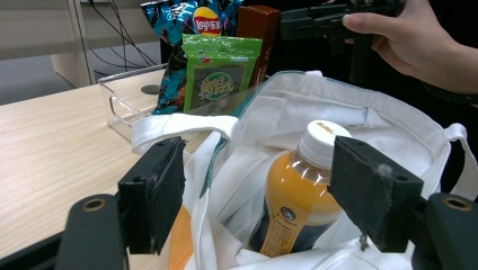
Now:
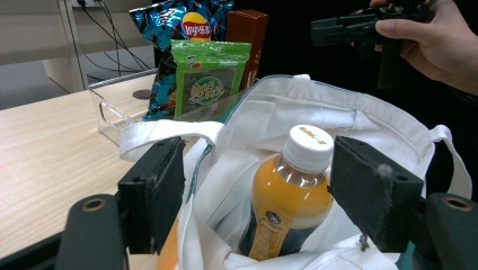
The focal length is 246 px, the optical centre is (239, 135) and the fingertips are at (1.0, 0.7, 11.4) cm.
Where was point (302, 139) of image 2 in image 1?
[320, 134]
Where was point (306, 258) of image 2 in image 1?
[320, 255]
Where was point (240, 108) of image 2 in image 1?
[254, 103]
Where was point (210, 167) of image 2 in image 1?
[223, 161]
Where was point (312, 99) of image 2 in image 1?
[324, 96]
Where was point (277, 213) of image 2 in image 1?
[293, 209]
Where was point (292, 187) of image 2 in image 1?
[308, 183]
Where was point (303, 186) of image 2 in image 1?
[319, 182]
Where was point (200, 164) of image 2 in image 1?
[215, 158]
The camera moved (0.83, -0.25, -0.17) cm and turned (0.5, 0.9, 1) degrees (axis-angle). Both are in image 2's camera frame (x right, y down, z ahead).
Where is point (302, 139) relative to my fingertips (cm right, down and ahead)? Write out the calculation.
Match in image 1: (320, 134)
Lens distortion: small
Corrected for the turn = (320, 134) rotated by (-0.5, -0.9, -1) degrees = (316, 135)
Disparity in x = 316 - 302 = 14 px
Pixels from centre = 316 - 239 = 77 px
Depth = (focal length * move right - pixels from centre * move ahead) / disparity = (246 * 0.83 - 77 * (-0.17)) / 14 = (204.18 - (-13.09)) / 14 = 217.27 / 14 = 15.5 cm
Right of the camera = (x - centre x) * depth / focal length = (302 - 239) * 15.5 / 246 = 4.0 cm
Down from the camera = (y - centre y) * depth / focal length = (139 - 135) * 15.5 / 246 = 0.3 cm
From the fingertips = (right, down, depth) - fingertips = (4.0, 0.3, 15.5) - (1.0, 0.7, 11.4) = (3.0, -0.4, 4.1) cm
Would the fingertips close on that exact spot? no
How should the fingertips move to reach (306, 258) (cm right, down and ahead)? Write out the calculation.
Match in image 1: (320, 255)
Lens distortion: small
Corrected for the turn = (320, 255) rotated by (-0.5, -0.9, -1) degrees = (318, 256)
Disparity in x = 318 - 306 = 12 px
Pixels from centre = 318 - 239 = 79 px
Depth = (focal length * move right - pixels from centre * move ahead) / disparity = (246 * 0.83 - 79 * (-0.17)) / 12 = (204.18 - (-13.43)) / 12 = 217.61 / 12 = 18.1 cm
Right of the camera: about 5.0 cm
Down from the camera: about 9.2 cm
From the fingertips = (right, down, depth) - fingertips = (5.0, 9.2, 18.1) - (1.0, 0.7, 11.4) = (4.0, 8.5, 6.7) cm
Would the fingertips close on that exact spot? no
